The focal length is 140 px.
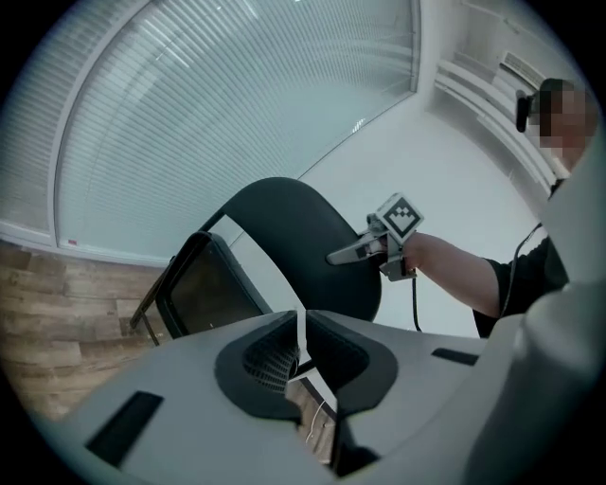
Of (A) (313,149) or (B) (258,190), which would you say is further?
(A) (313,149)

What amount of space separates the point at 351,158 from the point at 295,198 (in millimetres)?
842

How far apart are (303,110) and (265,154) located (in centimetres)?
30.5

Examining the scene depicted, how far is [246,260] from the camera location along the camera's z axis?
1199mm

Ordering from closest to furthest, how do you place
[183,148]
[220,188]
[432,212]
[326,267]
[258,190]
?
[326,267] → [258,190] → [183,148] → [220,188] → [432,212]

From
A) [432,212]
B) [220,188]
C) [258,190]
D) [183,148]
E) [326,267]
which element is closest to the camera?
[326,267]

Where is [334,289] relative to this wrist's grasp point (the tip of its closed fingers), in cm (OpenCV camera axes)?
(5.8, 4.6, 17.6)

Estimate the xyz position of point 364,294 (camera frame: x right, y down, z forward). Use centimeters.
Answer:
(12.8, 11.0, 27.6)

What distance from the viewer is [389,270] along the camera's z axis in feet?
0.84

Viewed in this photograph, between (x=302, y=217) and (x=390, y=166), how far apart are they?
95.2 centimetres

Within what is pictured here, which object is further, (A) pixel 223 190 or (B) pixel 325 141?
(B) pixel 325 141

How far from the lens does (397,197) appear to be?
0.703ft

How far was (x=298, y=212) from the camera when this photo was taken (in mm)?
314

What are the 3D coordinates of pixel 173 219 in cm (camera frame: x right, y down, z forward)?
(-70.0, -12.2, 61.6)

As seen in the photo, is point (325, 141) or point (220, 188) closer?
point (220, 188)

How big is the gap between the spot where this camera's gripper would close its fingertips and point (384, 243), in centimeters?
19.6

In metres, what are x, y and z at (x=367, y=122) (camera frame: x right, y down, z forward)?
(0.487, -0.895, 0.833)

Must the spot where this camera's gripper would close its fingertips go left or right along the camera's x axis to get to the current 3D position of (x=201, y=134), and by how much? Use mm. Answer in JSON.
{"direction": "left", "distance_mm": 418}

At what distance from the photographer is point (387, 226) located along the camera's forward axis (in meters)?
0.22

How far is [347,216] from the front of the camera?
2.973 feet

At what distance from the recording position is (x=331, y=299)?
0.29 meters

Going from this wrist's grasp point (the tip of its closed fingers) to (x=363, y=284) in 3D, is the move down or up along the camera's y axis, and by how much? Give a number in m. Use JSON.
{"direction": "down", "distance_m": 0.036}

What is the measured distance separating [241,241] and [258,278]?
0.34m

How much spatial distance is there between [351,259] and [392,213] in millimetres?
110

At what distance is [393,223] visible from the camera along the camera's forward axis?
0.22 m

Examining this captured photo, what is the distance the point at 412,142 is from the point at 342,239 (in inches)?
47.25

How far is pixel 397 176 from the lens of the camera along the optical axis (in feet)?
2.75
